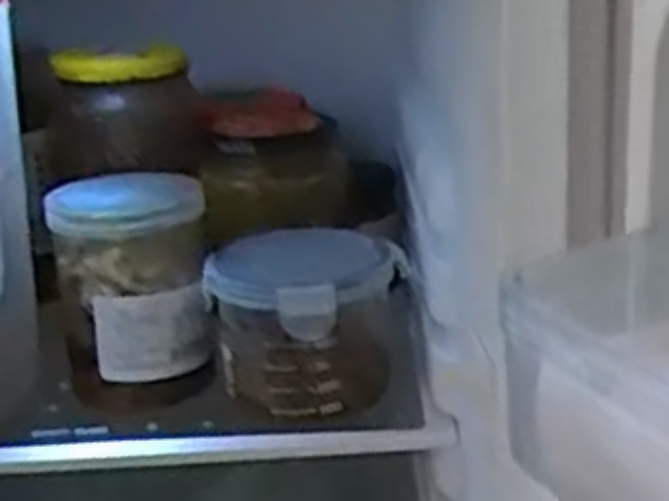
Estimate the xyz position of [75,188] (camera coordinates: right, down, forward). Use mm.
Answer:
(-144, -35, 665)

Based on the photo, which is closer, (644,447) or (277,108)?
(644,447)

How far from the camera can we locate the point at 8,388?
2.114 feet

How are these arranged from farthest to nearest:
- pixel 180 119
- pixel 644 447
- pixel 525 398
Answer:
pixel 180 119 → pixel 525 398 → pixel 644 447

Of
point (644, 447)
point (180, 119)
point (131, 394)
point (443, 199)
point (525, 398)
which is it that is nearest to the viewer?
point (644, 447)

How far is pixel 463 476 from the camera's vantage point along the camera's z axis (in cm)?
61.8

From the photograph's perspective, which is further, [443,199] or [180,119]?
[180,119]

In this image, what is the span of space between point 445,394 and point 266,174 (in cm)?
16.5

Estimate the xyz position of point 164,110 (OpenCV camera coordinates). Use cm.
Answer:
(-10.2, -8.4, 71.9)

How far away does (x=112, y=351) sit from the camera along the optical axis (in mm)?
643

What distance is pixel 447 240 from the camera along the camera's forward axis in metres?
0.59

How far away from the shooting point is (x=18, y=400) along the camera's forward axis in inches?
25.70

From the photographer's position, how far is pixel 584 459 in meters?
0.26

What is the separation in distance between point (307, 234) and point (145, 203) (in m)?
0.10

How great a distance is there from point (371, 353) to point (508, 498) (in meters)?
0.11

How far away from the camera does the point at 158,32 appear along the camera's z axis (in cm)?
65.8

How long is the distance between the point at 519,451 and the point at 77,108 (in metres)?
0.48

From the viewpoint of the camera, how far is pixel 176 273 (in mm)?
684

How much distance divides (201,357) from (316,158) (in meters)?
0.13

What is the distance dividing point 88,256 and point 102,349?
0.185 ft

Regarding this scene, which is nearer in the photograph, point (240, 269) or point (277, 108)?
point (240, 269)

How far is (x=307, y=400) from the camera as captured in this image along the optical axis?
62.1 centimetres

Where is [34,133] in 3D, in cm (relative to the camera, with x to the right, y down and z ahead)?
(-19.1, -7.5, 76.6)
